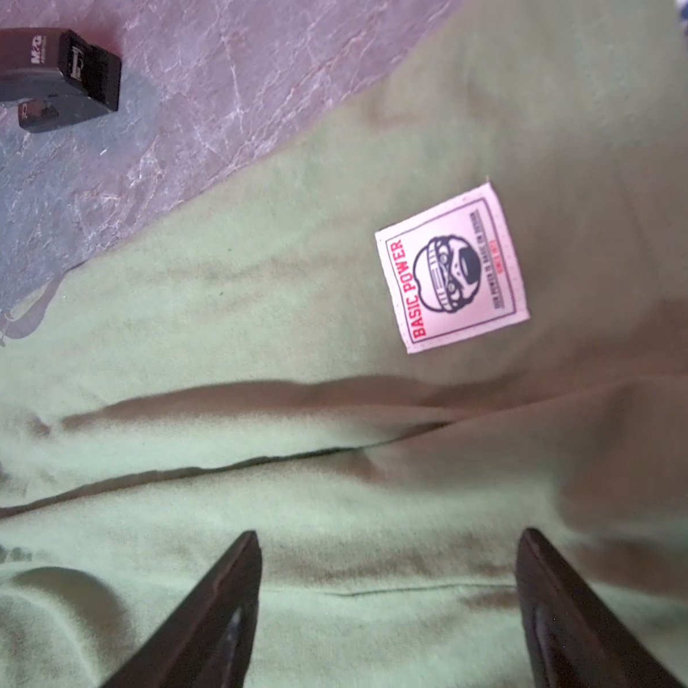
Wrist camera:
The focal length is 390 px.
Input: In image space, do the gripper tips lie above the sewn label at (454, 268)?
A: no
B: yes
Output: A
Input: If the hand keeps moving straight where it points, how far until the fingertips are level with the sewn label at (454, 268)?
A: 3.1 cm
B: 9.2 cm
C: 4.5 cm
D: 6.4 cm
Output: D
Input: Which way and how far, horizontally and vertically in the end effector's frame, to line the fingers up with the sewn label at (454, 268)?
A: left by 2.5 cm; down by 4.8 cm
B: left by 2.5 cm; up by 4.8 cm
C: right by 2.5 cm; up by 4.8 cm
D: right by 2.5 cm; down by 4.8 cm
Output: C
